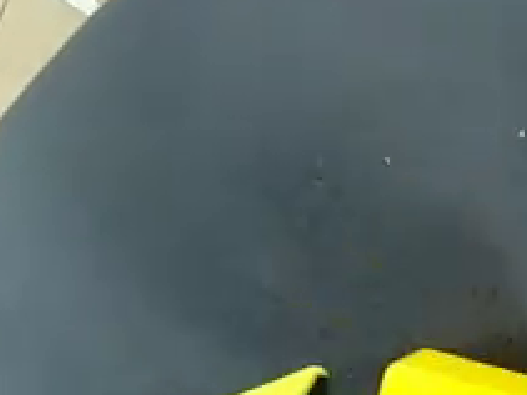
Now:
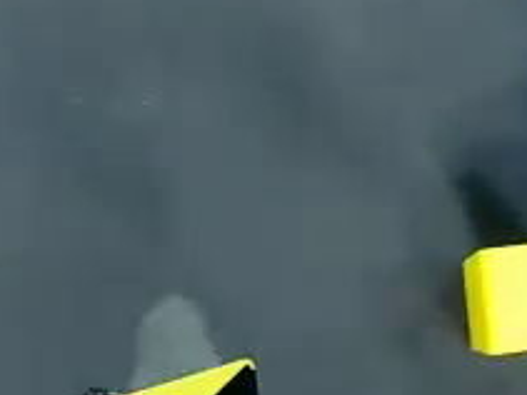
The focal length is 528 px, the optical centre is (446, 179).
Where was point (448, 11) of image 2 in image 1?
out of view
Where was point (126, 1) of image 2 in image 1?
[408, 0]
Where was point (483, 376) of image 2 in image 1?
out of view
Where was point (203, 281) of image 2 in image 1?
out of view
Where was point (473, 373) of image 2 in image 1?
out of view
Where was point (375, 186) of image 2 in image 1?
out of view
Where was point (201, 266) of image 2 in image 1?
out of view
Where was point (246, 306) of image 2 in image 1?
out of view
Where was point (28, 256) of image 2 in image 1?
out of view
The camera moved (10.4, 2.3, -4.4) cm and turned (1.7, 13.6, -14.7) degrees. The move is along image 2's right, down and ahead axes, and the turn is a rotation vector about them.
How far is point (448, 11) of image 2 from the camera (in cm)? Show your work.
In image 1: out of view, so can't triangulate
Depth by eye ≈ 20.3 cm
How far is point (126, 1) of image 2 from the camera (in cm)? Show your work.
In image 1: (408, 0)
Lens distortion: too large to triangulate
Depth by eye ≈ 18.4 cm
